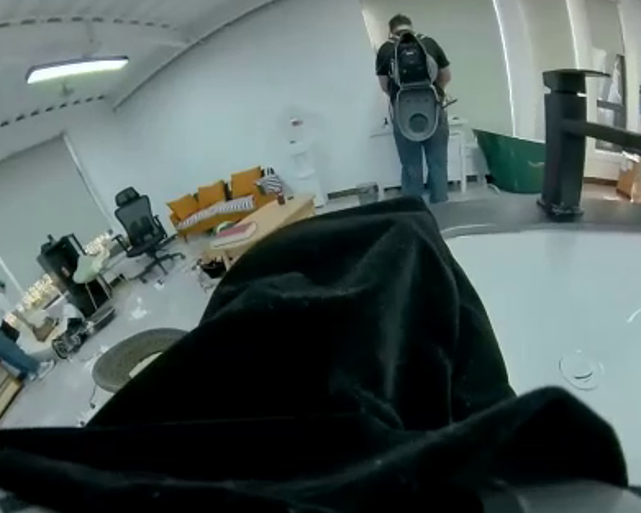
Input: Tell me the distance from the viewpoint to the point at (327,95). Round it.
Output: ~2.9 m
Input: Tell me the distance from the viewpoint to the point at (430,186). Round it.
Output: ~2.4 m
Input: Tell me the distance from the viewpoint to the point at (366,117). Round it.
Output: ~3.0 m
Input: Tell me the distance from the viewpoint to the point at (358,99). Round it.
Output: ~2.9 m
